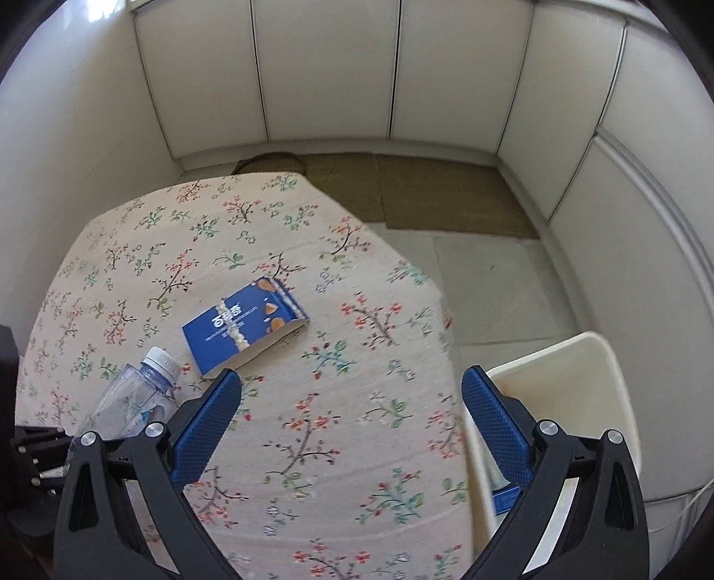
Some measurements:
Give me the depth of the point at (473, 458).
about 17.4 centimetres

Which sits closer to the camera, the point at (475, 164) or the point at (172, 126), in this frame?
the point at (172, 126)

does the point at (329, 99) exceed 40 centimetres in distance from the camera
yep

